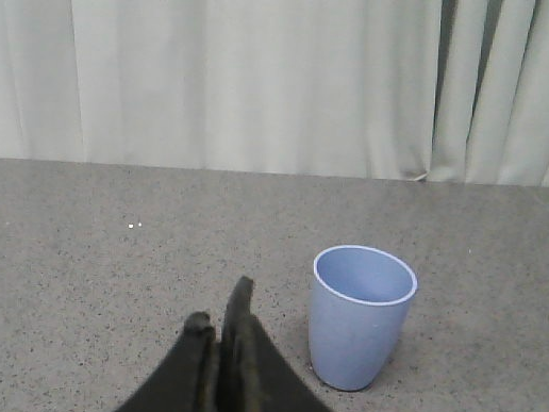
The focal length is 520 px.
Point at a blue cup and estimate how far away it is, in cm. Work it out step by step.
Location: (363, 292)
Edge pixels: (354, 390), (368, 247)
Apparent size = sqrt((368 - 354)^2 + (390 - 247)^2) = 144 px
Real size: about 11.9 cm
Depth = focal length * real size / apparent size = 520 * 11.9 / 144 = 43.0 cm
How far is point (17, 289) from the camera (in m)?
0.538
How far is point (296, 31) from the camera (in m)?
0.697
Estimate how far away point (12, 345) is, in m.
0.470
